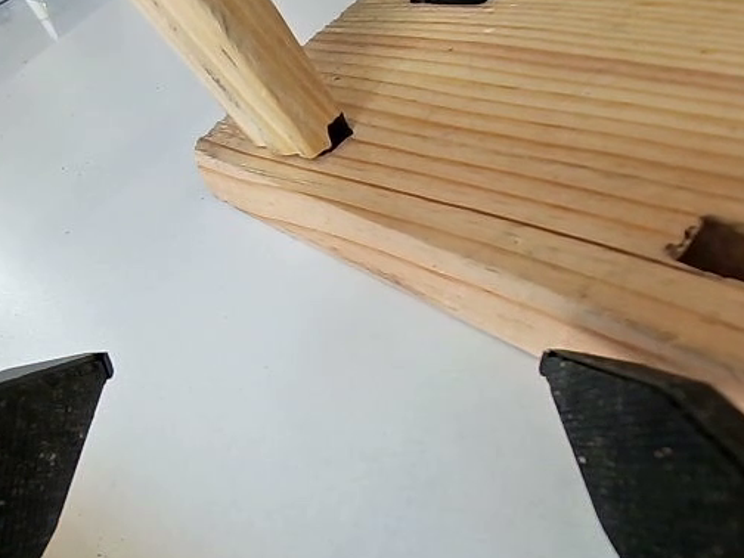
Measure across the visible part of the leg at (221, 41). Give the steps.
Real size ≈ 3.3 cm
Edge pixels: (192, 67), (270, 0)
Apparent size = √((270 - 192)² + (67 - 0)²) = 103 px
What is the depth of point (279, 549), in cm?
11.5
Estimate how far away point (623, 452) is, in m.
0.072
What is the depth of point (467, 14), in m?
0.181
